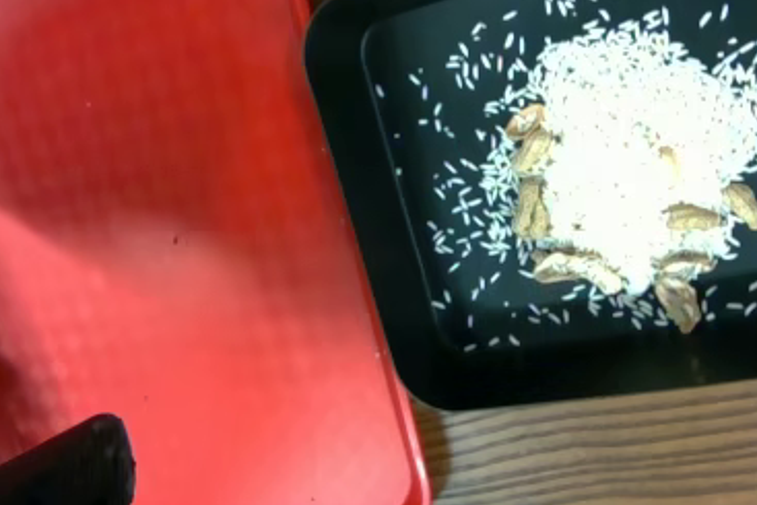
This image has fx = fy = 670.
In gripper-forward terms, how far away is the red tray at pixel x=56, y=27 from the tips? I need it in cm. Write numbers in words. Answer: Twenty-eight centimetres.
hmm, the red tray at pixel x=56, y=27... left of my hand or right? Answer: Left.
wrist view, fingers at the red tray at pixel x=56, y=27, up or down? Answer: Up.
